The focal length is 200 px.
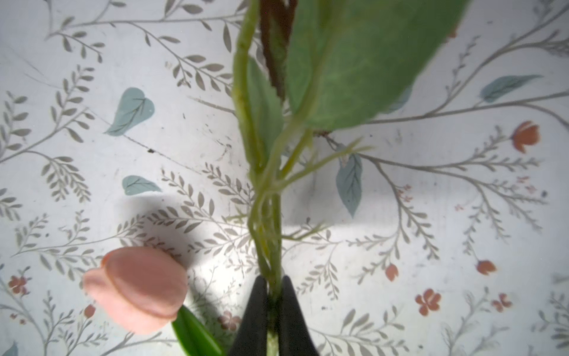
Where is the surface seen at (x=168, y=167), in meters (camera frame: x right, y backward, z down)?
(-0.062, -0.116, -0.003)

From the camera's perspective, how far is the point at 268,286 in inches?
3.32

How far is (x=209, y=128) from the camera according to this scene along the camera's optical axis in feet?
0.369

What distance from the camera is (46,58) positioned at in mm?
108

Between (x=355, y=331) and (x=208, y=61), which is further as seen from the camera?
(x=355, y=331)

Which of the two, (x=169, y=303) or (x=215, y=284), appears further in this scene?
(x=215, y=284)

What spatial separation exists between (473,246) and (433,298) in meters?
0.039

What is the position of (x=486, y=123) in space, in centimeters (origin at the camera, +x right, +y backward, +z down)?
(11.8, -11.0, -2.6)

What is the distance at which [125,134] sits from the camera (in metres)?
0.114

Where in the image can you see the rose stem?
[264, 212]

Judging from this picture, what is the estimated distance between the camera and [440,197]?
0.117m

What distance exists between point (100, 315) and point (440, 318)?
222 millimetres

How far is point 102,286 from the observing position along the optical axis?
9.3 cm

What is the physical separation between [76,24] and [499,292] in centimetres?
28.6

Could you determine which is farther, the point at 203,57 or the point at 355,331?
the point at 355,331

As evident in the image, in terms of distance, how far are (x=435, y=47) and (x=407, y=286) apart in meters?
0.130

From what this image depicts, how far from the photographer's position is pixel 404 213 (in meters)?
0.118

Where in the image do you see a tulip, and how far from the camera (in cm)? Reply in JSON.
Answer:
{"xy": [138, 286], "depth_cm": 9.7}

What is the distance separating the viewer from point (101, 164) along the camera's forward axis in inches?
4.59
